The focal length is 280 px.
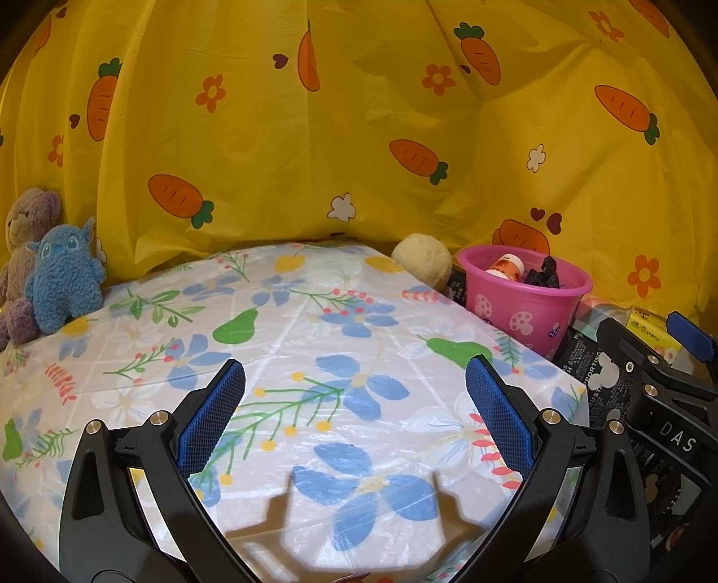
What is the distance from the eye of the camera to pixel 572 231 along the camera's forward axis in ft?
1.495

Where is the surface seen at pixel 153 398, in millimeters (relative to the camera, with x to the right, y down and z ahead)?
(-214, 119, 213)

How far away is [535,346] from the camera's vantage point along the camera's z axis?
0.331m

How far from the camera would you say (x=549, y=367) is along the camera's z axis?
0.881ft

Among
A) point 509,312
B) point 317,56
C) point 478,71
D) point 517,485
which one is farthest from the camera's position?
point 478,71

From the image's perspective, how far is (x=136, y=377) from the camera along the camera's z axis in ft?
0.762

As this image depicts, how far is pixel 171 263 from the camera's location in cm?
48.1

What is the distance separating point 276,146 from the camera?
434 mm

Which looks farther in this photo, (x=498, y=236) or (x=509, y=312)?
(x=498, y=236)

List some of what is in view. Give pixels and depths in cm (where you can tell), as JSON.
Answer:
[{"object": "blue plush toy", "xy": [60, 277]}, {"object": "yellow carrot-print curtain", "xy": [359, 133], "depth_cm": 54.9}, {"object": "purple teddy bear", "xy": [23, 241]}, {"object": "tabletop", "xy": [313, 314], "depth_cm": 38.3}]

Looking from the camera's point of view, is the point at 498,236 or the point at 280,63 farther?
the point at 498,236

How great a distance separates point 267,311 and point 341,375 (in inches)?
6.62

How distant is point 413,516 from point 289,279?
0.409m

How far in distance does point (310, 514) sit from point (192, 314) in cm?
33.4

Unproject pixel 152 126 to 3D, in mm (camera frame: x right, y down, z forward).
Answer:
(-406, -319, 361)

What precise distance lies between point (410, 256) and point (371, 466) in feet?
1.503

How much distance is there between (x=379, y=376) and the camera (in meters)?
0.275

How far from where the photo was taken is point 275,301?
412 millimetres
